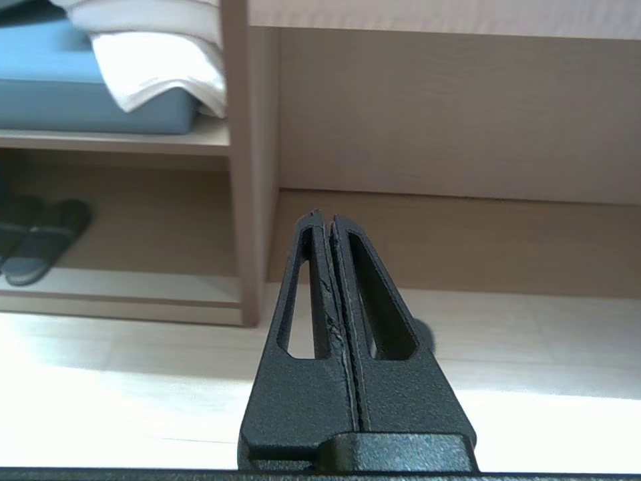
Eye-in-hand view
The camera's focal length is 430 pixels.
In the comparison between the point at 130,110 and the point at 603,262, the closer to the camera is the point at 130,110.
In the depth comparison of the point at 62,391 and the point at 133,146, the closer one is the point at 133,146.
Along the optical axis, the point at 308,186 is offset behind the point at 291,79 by 196 mm.
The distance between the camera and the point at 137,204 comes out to 1081 mm.
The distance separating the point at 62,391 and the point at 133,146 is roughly 487 mm.
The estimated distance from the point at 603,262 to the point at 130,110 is 1148 mm.
